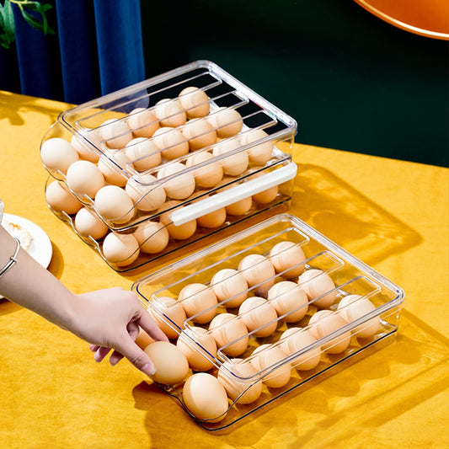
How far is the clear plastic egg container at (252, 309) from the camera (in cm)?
133.6
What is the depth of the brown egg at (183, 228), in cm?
145.5
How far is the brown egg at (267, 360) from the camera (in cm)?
126.7
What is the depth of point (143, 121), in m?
1.507
